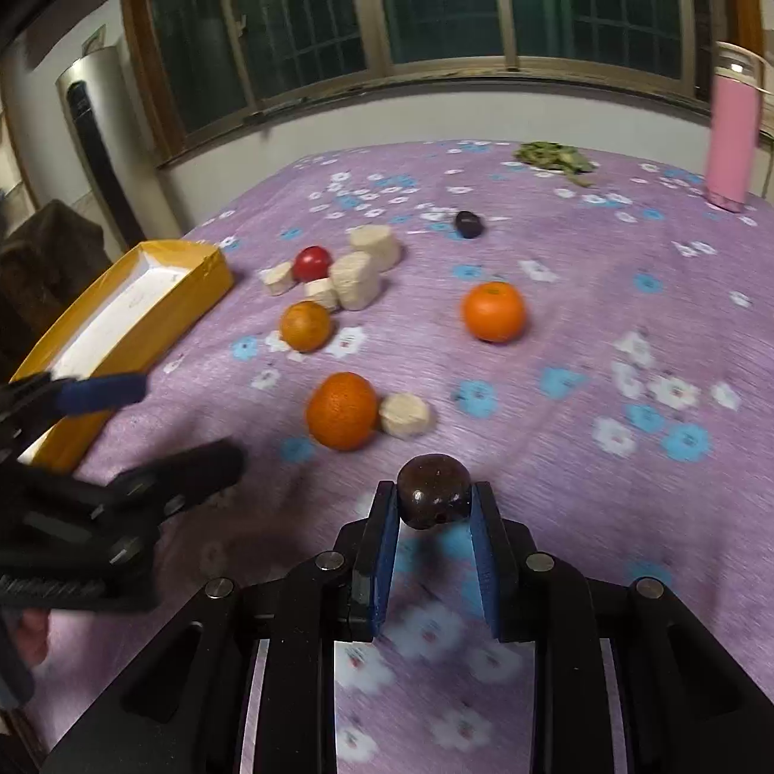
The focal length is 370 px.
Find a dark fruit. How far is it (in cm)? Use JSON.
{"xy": [434, 487], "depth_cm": 11.2}
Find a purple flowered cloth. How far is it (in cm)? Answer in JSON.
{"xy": [695, 417], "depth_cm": 15.2}
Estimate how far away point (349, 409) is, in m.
0.154
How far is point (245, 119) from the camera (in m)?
1.016
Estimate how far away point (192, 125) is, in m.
1.200
